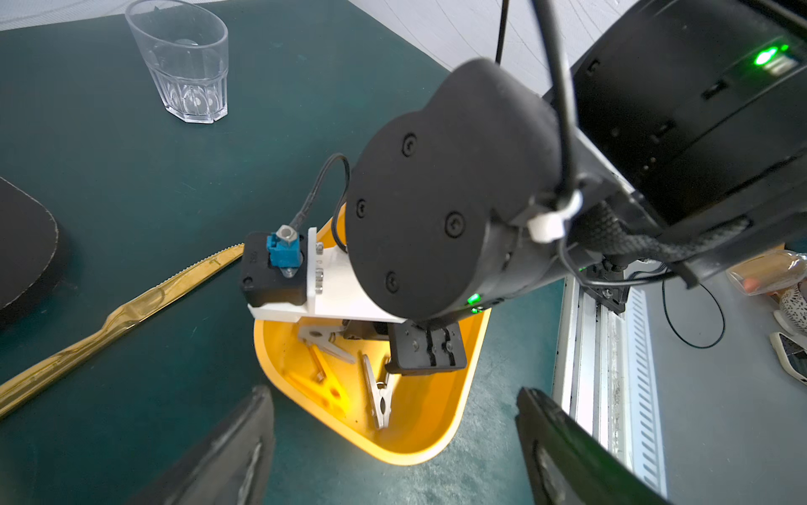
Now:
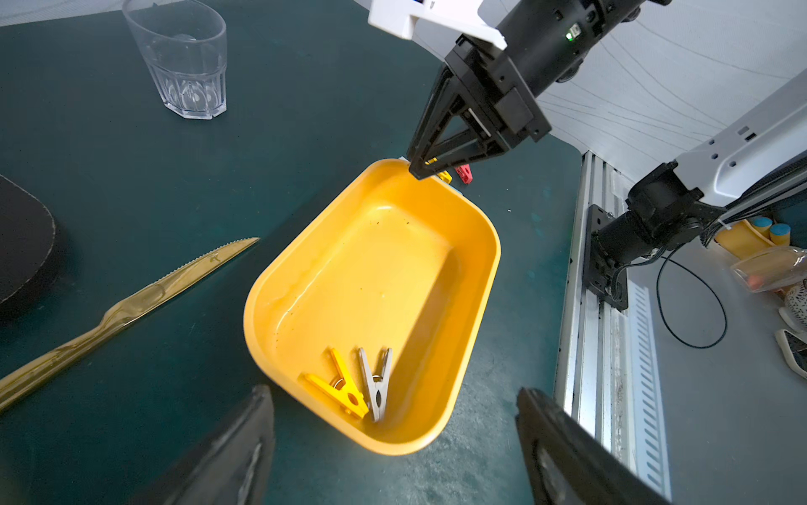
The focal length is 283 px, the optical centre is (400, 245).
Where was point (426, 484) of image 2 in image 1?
[426, 486]
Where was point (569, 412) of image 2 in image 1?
[567, 413]
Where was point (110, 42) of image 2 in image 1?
[112, 46]
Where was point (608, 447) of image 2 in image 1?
[606, 448]
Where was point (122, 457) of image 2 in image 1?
[125, 460]
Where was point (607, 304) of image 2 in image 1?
[604, 307]
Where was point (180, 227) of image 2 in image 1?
[182, 231]
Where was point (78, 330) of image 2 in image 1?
[81, 334]
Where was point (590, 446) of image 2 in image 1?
on the gripper
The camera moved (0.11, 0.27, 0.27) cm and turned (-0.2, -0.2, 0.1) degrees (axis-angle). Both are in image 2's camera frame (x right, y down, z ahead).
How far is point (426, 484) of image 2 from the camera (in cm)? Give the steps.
In image 1: (426, 486)
Lens distortion: small, but non-square pixels can throw off triangulation
Depth ≈ 22.3 cm
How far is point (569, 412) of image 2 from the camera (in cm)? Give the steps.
In image 1: (567, 413)
Lens distortion: small, but non-square pixels can throw off triangulation
Depth ≈ 29.4 cm
